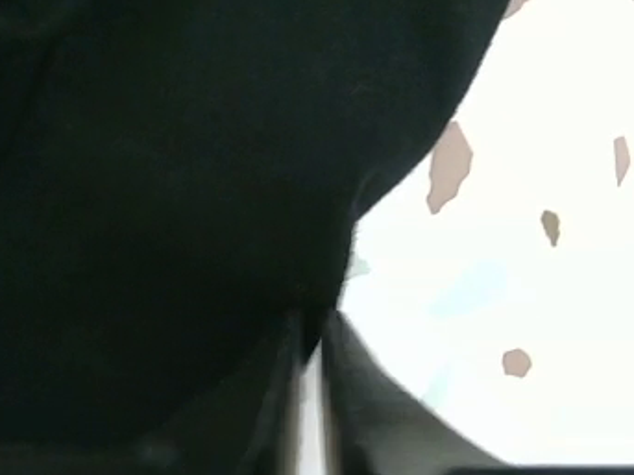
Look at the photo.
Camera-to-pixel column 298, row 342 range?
about 5.6 inches
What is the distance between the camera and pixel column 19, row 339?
about 5.1 inches
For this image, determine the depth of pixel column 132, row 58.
about 5.0 inches
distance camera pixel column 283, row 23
about 5.4 inches
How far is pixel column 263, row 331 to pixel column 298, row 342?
about 0.3 inches
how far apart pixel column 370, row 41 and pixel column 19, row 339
about 3.5 inches
